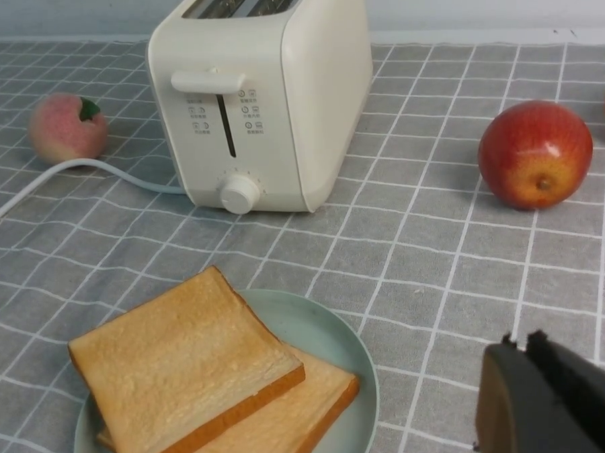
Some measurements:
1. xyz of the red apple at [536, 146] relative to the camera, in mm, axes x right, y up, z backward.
(183, 68, -442)
